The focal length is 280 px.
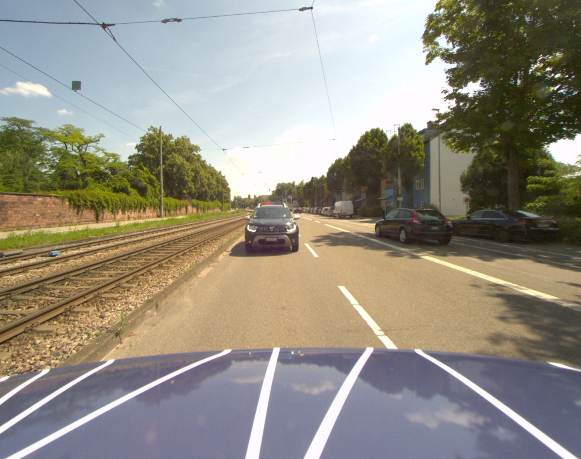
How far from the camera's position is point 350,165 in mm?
44728

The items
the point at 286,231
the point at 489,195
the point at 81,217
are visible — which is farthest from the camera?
the point at 489,195

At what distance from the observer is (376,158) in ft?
131

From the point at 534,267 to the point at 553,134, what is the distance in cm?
1175

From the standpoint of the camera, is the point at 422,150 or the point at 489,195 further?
the point at 422,150

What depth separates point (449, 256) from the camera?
8.93 meters

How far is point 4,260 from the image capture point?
8199mm

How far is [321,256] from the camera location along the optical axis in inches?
355

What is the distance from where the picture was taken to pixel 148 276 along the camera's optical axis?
21.8ft

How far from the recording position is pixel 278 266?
764 centimetres

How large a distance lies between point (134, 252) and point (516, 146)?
1943 cm

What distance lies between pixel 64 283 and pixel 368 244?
32.2ft

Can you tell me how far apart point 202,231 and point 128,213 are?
39.9 ft

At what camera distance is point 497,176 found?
67.1ft

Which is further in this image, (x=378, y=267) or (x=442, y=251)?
(x=442, y=251)

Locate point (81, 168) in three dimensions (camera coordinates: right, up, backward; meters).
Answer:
(-30.57, 8.85, -38.13)

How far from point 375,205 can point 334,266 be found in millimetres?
42972

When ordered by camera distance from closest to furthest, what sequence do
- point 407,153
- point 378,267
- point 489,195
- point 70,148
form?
point 378,267, point 489,195, point 407,153, point 70,148

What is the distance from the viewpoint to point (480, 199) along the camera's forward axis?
2214cm

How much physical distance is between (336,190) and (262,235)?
56.8 meters

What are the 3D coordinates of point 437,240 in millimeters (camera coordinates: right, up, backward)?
(4635, -330, -9076)

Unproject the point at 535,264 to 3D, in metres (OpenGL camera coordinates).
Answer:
(6.75, -0.94, -8.08)
